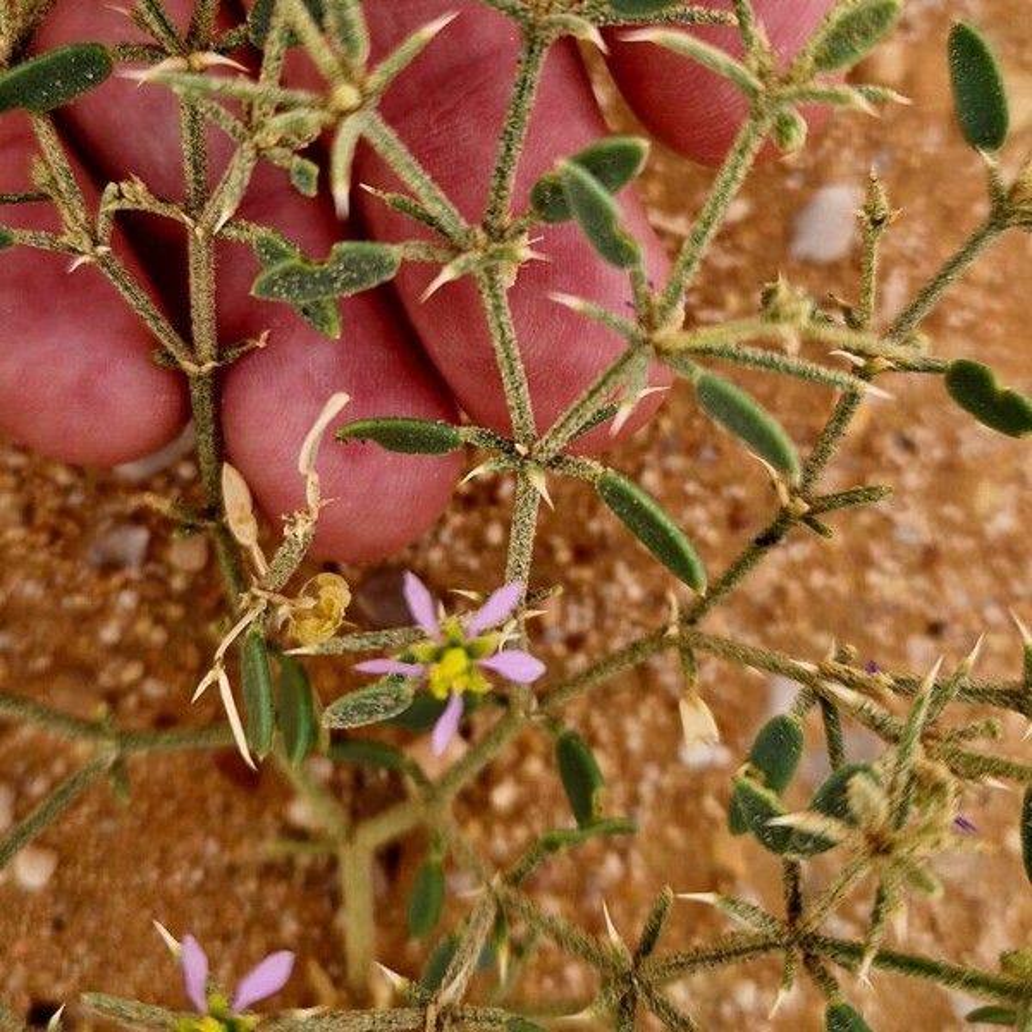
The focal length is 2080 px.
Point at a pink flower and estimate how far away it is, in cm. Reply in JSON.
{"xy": [458, 652], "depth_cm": 15.5}
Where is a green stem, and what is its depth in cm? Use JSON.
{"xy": [714, 210], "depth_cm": 13.7}
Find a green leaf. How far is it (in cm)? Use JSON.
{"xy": [327, 274], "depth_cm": 14.2}
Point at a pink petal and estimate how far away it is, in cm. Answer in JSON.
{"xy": [195, 972], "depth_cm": 15.6}
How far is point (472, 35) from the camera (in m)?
0.216
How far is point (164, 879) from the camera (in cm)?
22.9
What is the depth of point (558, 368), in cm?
20.8
